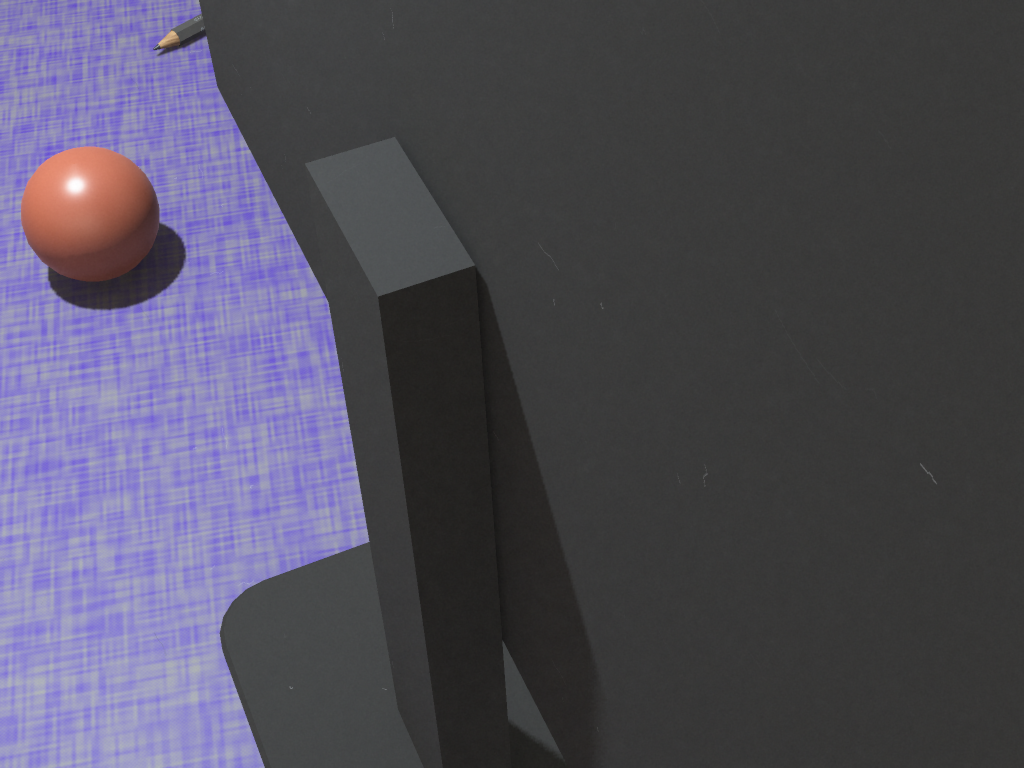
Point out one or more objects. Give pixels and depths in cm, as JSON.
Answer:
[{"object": "ball", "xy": [90, 214], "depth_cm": 73.8}]

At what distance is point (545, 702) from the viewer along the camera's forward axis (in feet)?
1.535

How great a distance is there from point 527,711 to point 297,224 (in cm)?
21.2

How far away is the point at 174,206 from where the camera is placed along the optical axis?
824mm

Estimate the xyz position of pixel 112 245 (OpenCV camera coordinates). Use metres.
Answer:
(-0.193, -0.067, 0.747)

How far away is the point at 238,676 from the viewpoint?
2.008ft

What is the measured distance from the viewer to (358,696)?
1.981 feet

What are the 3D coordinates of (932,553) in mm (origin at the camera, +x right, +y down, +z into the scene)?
(56, 22, 205)

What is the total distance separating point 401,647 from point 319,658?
96 mm

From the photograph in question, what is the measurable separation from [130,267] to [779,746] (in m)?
0.553

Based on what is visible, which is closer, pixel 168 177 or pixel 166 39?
pixel 168 177

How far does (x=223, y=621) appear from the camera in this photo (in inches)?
24.87

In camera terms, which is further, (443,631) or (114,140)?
(114,140)

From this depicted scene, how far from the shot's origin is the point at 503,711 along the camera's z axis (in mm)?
522

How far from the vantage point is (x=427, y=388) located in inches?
15.58

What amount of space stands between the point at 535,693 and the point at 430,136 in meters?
0.186

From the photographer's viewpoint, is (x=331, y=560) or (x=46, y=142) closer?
(x=331, y=560)

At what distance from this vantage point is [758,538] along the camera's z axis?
26.2 centimetres
